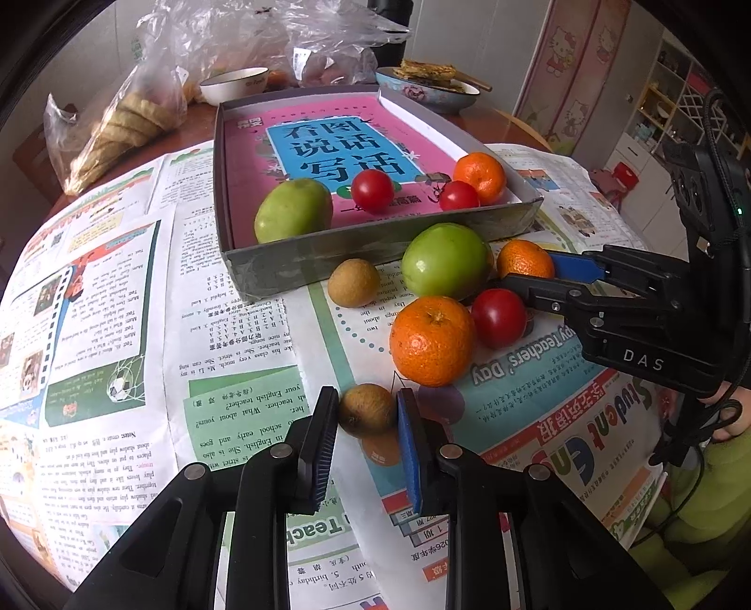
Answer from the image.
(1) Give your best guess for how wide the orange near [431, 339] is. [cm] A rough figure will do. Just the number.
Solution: 4
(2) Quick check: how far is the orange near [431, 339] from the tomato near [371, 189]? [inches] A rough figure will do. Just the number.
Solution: 4
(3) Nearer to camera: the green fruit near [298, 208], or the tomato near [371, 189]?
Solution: green fruit
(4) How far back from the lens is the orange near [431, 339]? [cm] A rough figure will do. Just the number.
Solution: 11
